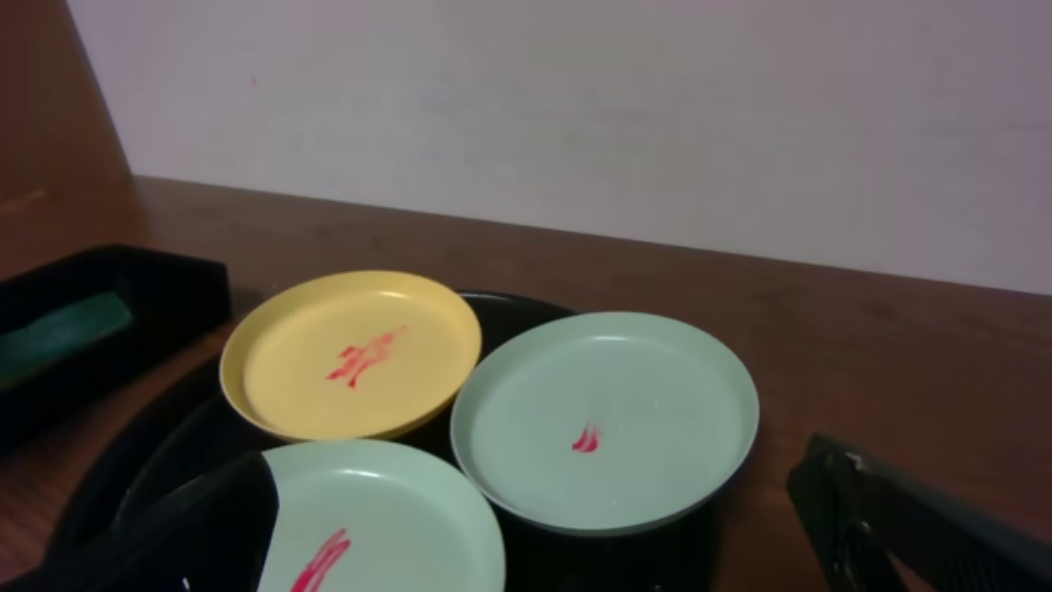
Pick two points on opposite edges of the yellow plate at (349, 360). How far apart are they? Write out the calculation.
Actual size ≈ 18.1 cm
Edges: (221, 359), (479, 350)
Size in the image = sqrt((479 - 221)^2 + (359 - 350)^2) = 258 px
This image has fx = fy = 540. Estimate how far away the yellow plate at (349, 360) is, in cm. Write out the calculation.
Depth = focal length * actual size / size in the image = 540 * 18.1 / 258 = 37.9 cm
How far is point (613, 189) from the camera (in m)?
0.591
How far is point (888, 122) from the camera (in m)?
0.468
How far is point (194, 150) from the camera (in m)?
0.811
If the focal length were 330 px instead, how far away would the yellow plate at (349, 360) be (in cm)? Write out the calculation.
Depth = focal length * actual size / size in the image = 330 * 18.1 / 258 = 23.2 cm
